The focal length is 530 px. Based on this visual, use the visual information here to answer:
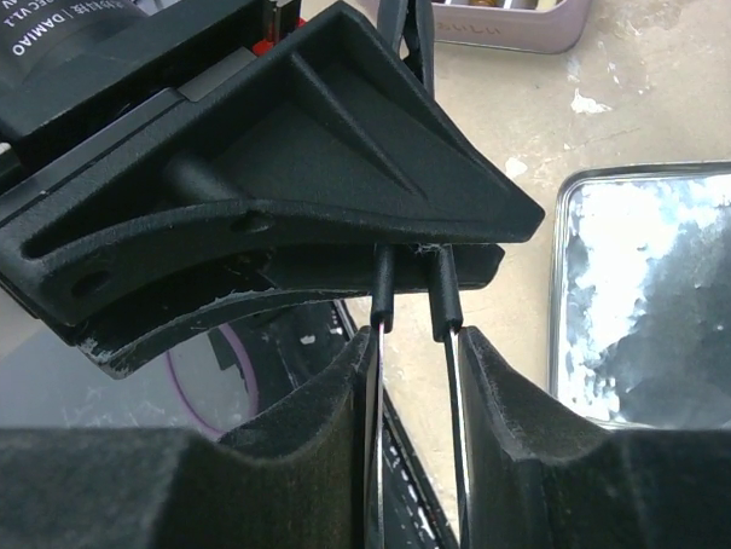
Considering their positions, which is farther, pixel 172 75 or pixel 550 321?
pixel 550 321

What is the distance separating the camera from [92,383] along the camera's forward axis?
0.578 meters

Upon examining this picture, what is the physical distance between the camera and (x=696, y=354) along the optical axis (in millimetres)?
326

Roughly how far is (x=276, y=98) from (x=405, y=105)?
3.6 centimetres

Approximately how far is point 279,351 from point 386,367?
101 millimetres

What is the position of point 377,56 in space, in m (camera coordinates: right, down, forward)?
(0.004, -0.059, 0.144)

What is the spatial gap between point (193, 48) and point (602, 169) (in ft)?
1.032

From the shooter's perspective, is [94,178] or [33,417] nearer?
[94,178]

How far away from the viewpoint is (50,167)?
116 millimetres

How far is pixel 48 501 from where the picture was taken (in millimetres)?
34

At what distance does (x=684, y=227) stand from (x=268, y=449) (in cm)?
35.7

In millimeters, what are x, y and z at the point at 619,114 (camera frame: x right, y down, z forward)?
(187, -118, 368)

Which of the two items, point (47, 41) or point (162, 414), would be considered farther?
point (162, 414)

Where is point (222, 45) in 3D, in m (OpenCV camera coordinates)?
(-0.035, -0.056, 0.134)

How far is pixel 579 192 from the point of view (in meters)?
0.372

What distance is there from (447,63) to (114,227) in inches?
15.09

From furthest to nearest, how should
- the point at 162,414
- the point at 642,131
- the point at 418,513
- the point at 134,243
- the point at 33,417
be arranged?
the point at 33,417
the point at 162,414
the point at 418,513
the point at 642,131
the point at 134,243

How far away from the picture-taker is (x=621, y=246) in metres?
0.355

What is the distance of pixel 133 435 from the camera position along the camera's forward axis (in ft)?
0.118

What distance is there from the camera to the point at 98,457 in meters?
0.035

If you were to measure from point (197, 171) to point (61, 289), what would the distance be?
37 mm

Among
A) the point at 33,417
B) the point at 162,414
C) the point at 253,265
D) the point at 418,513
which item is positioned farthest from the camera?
the point at 33,417

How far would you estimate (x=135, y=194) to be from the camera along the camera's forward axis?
0.121 m
